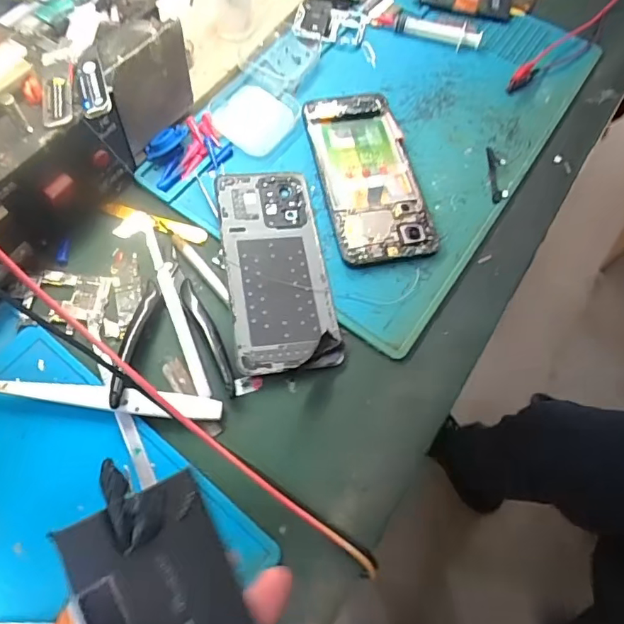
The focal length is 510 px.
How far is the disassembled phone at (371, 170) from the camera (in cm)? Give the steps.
Edges: (347, 96), (393, 261)
True size across the view: about 13.5 cm
Size in the image = sqrt((393 - 347)^2 + (261 - 96)^2) = 171 px
Depth = focal length * true size / size in the image = 510 * 13.5 / 171 = 40.3 cm
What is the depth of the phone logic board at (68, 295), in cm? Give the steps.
Edges: (22, 303), (108, 302)
True size across the view: about 6.0 cm
Size in the image = sqrt((108 - 22)^2 + (303 - 302)^2) = 86 px
Depth = focal length * true size / size in the image = 510 * 6.0 / 86 = 35.6 cm
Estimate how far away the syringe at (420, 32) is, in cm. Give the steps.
Edges: (378, 16), (481, 43)
True size across the view: about 9.9 cm
Size in the image = sqrt((481 - 378)^2 + (43 - 16)^2) = 106 px
Depth = focal length * true size / size in the image = 510 * 9.9 / 106 = 47.6 cm
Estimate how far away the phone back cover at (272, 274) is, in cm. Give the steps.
Edges: (264, 172), (290, 372)
True size across the view: about 14.3 cm
Size in the image = sqrt((290 - 264)^2 + (372 - 172)^2) = 202 px
Depth = focal length * true size / size in the image = 510 * 14.3 / 202 = 36.1 cm
